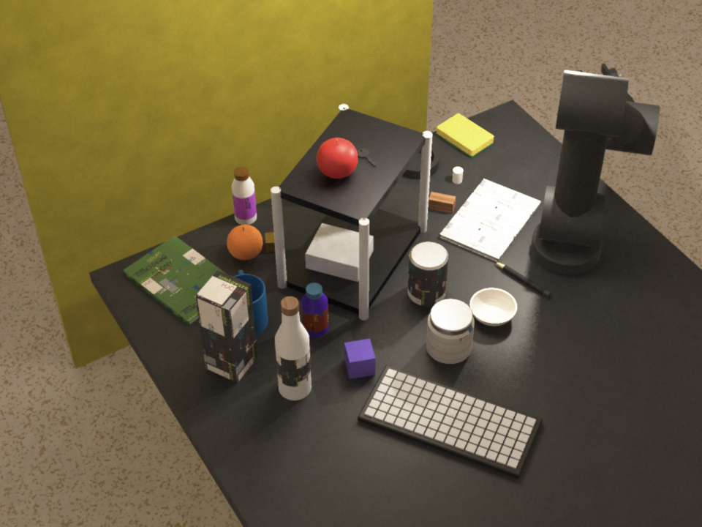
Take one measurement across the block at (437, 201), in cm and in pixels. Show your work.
Physical span ≈ 5.5 cm
Edge pixels: (428, 200), (454, 205)
Apparent span = √((454 − 428)² + (205 − 200)²) = 26 px
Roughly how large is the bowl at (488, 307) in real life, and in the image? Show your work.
Physical span ≈ 8.8 cm
Edge pixels: (470, 307), (516, 307)
Apparent span = 516 − 470 = 46 px
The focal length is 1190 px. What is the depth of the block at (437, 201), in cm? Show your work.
Distance = focal length × physical span ÷ apparent span = 1190 × 5.5 ÷ 26 = 251.7 cm
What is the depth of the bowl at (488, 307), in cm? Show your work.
Distance = focal length × physical span ÷ apparent span = 1190 × 8.8 ÷ 46 = 227.7 cm
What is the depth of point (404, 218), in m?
2.458
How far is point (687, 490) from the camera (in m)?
2.025
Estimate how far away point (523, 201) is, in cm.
249.9
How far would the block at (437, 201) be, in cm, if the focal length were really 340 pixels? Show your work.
Distance = focal length × physical span ÷ apparent span = 340 × 5.5 ÷ 26 = 71.9 cm
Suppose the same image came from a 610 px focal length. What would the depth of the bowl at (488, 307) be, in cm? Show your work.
Distance = focal length × physical span ÷ apparent span = 610 × 8.8 ÷ 46 = 116.7 cm
